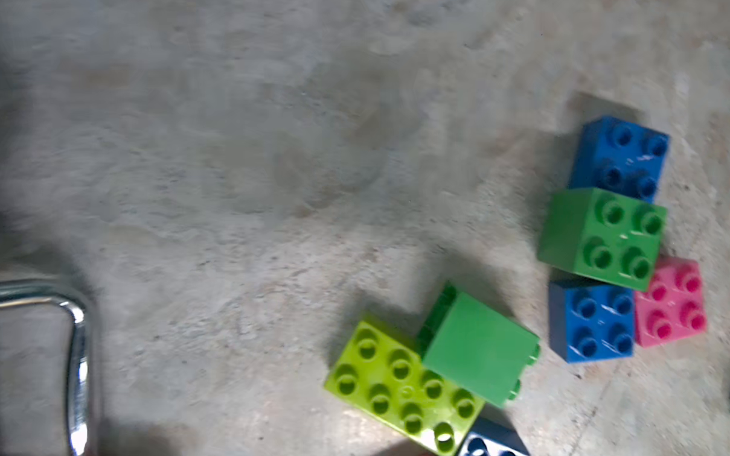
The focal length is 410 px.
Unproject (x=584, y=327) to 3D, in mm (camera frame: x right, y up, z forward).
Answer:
(97, -41, 163)

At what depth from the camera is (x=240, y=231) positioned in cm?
18.9

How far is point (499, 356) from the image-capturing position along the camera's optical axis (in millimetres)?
153

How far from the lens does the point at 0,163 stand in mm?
193

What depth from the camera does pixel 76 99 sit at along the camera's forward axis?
0.191 metres

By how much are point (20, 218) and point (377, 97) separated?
6.10 inches

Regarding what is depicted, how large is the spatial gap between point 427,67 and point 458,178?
0.048 metres

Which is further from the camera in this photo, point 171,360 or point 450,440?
point 171,360

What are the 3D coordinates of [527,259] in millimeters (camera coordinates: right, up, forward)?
(78, -14, 182)

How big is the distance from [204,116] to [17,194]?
8.1 cm

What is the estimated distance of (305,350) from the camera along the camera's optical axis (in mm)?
190

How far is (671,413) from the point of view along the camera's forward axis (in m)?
0.184

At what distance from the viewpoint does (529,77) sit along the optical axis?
179 mm

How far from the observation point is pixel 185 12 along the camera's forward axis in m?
0.187

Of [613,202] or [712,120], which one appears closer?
[613,202]

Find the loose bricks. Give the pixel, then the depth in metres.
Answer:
(601,237), 0.142 metres

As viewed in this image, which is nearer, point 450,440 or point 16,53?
point 450,440
